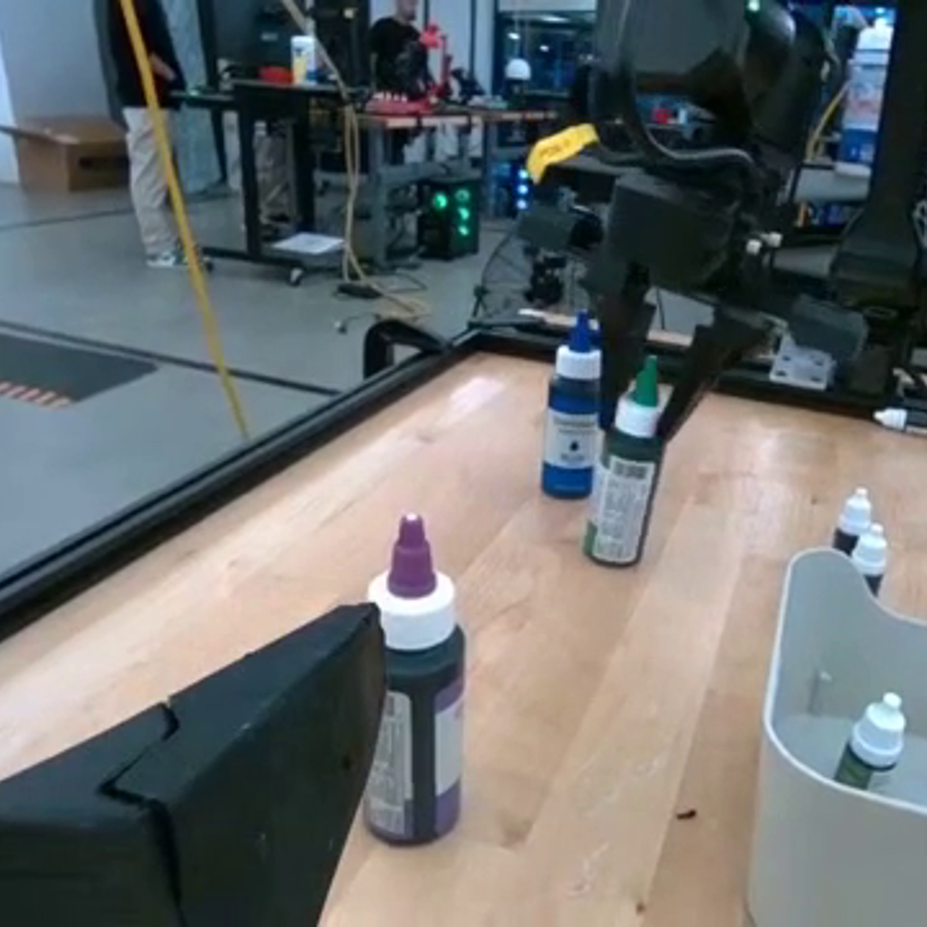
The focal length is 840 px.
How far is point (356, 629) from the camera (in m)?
0.09
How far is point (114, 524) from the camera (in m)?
0.42
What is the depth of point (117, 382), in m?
2.52
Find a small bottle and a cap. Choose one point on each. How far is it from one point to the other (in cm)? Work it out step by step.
Small bottle: at (570, 402), depth ≈ 49.4 cm
Cap: at (879, 730), depth ≈ 27.1 cm
Difference in the image plane ≈ 16.2 cm
Depth difference = 49.4 - 27.1 = 22.3 cm
Distance = √(difference in the image plane² + depth difference²) = √(16.2² + 22.3²) = 27.6 cm
